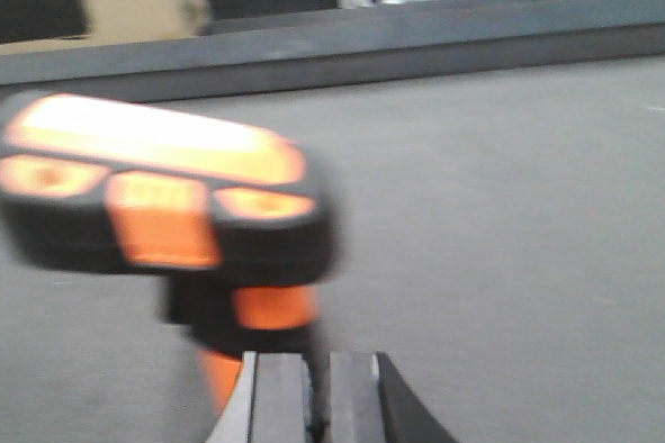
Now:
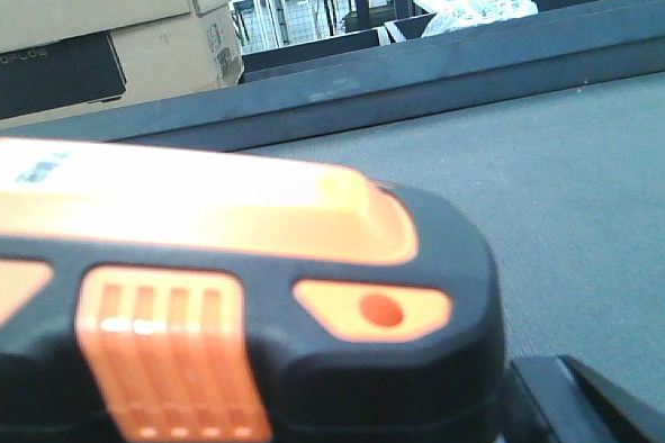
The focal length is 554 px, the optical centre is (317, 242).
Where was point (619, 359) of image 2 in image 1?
[476, 287]
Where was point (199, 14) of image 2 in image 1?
out of view
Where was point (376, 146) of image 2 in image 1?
[324, 107]
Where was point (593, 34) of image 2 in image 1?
[522, 23]
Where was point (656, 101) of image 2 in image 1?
[566, 89]
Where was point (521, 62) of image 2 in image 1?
[458, 42]
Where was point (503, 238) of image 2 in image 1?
[414, 195]
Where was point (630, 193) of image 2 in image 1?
[521, 166]
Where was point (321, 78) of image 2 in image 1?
[279, 38]
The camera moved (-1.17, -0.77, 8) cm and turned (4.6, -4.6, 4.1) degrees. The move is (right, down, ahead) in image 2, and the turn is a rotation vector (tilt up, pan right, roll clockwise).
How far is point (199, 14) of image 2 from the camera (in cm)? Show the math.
Same point in image 1: out of view, so can't triangulate
Depth ~ 67.5 cm
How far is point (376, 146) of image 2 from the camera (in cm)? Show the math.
Same point in image 1: (324, 107)
Lens distortion: small
Corrected for the turn = (324, 107) rotated by (-4.6, 4.6, -4.1) degrees = (360, 151)
Parallax in x = 360 - 376 = -16 px
Pixels from centre = 360 - 317 = 43 px
Depth = (focal length * move right - pixels from centre * move ahead) / parallax = (554 * (-1.17) - 43 * 8) / (-16) = (-648.18 - 344) / (-16) = -992.18 / (-16) = 62.0 cm
